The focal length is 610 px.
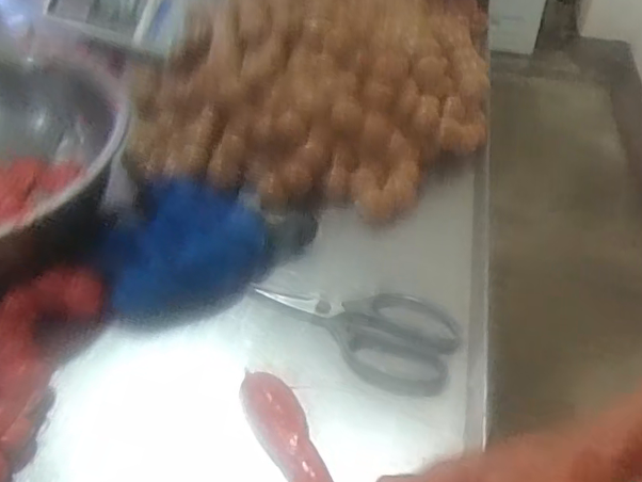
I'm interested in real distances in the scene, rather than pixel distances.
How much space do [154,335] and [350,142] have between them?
29.5 cm

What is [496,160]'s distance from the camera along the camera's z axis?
2.008m

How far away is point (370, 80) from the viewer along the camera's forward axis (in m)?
0.675

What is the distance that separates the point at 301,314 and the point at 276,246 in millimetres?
84

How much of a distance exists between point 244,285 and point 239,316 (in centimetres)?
3.6

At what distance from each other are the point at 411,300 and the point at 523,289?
1367 mm

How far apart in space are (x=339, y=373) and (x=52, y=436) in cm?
23.3

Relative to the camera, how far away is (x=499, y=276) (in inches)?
72.51

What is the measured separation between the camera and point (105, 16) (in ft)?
3.196

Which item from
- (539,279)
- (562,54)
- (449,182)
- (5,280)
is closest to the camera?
(5,280)

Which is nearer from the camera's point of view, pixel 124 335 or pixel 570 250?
pixel 124 335

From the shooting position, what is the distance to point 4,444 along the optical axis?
444 mm

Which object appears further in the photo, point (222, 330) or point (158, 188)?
point (158, 188)

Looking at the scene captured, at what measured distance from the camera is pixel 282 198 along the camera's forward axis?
0.673m

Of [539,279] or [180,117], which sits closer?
[180,117]

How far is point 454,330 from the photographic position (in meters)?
0.551

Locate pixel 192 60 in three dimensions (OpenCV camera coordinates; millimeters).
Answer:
(-174, -245, 820)

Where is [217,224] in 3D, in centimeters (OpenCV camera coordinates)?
(-10.6, -1.7, 61.9)

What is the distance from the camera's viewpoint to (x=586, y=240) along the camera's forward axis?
6.221ft

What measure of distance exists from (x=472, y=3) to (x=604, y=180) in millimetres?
1223

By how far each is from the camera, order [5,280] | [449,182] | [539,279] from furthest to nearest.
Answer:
1. [539,279]
2. [449,182]
3. [5,280]

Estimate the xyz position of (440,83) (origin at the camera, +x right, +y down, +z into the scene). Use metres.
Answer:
(0.147, -0.193, 0.743)

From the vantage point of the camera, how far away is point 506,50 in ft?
8.677
